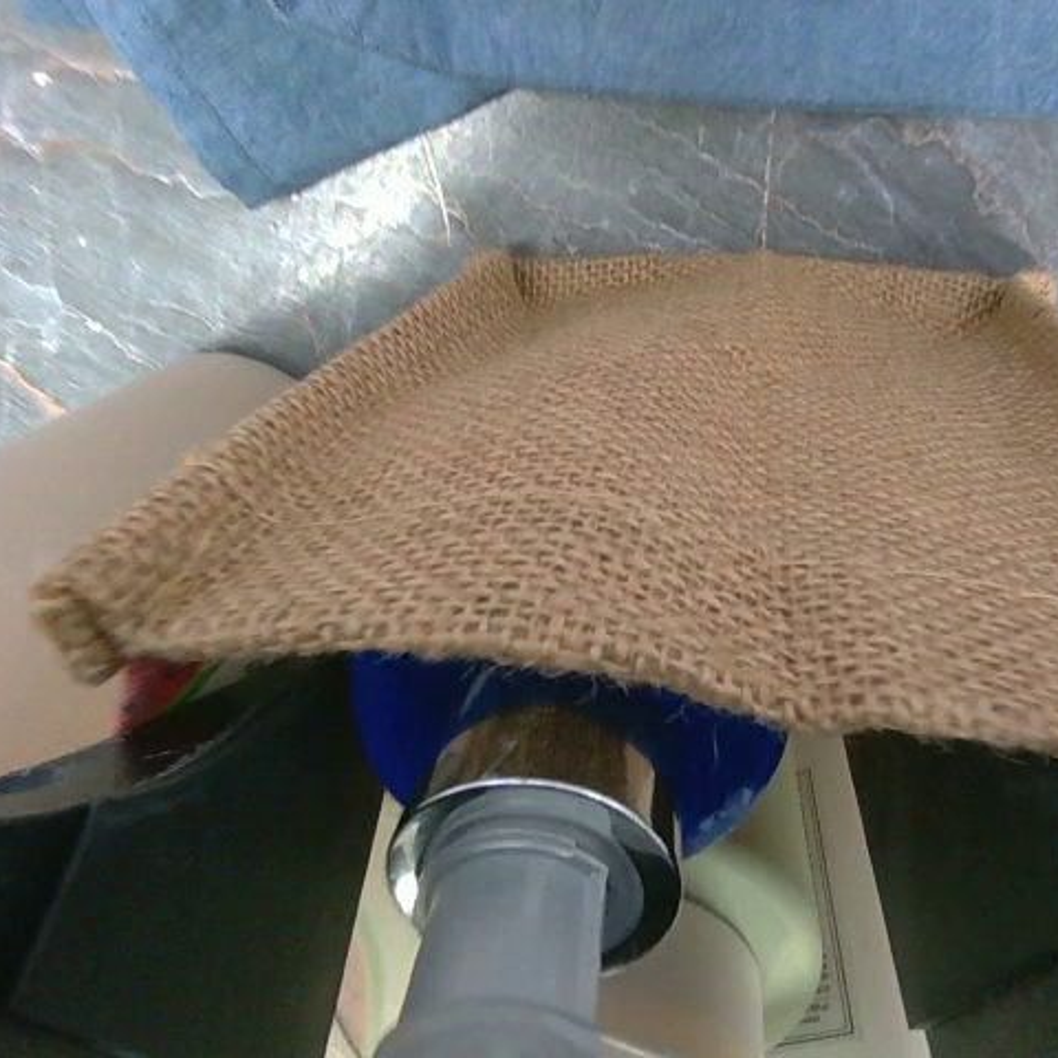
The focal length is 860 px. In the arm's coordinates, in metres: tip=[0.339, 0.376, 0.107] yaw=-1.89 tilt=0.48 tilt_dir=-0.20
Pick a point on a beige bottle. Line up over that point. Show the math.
Beige bottle: at (1, 710)
Where the gripper would land: (615, 629)
Gap right in the picture ≈ -0.088 m
Gap up in the picture ≈ 0.001 m
Picture right, in the arm's axes = (cos(yaw), sin(yaw)) = (cos(-1.89), sin(-1.89)) = (-0.314, -0.949)
Picture up, in the arm's axes = (-sin(yaw), cos(yaw)) = (0.949, -0.314)
Move = gap right · picture right + gap up · picture up = -0.088 · (-0.314, -0.949) + 0.001 · (0.949, -0.314) = (0.029, 0.083) m
New position = tip + move = (0.339, 0.376) + (0.029, 0.083) = (0.368, 0.459) m
Length of the move = √(0.029² + 0.083²) = 0.088 m
Lined up before the move (within 0.02 m)? 0.088 ≥ 0.02, so no
